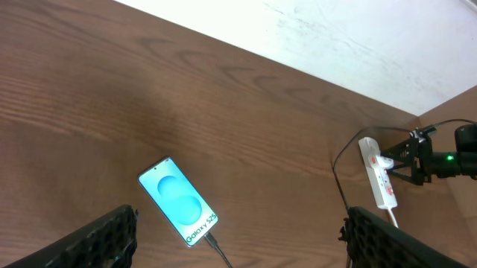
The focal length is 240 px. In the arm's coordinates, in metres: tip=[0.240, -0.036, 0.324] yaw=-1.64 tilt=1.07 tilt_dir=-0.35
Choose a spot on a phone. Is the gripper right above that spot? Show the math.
Phone: at (192, 218)
Where the gripper would land: (135, 262)
Offset right in the image ≈ 0.074 m
Offset up in the image ≈ 0.068 m
Image right, in the arm's axes = (cos(yaw), sin(yaw)) = (cos(-1.64), sin(-1.64)) = (-0.069, -0.998)
Image up, in the arm's axes = (-sin(yaw), cos(yaw)) = (0.998, -0.069)
Move = offset right × image right + offset up × image up = 0.074 × (-0.069, -0.998) + 0.068 × (0.998, -0.069) = (0.063, -0.079) m
New position = tip + move = (0.240, -0.036) + (0.063, -0.079) = (0.303, -0.115) m
Length of the move = √(0.063² + (-0.079)²) = 0.101 m
Lined up (within 0.02 m)? 0.101 ≥ 0.02, so no
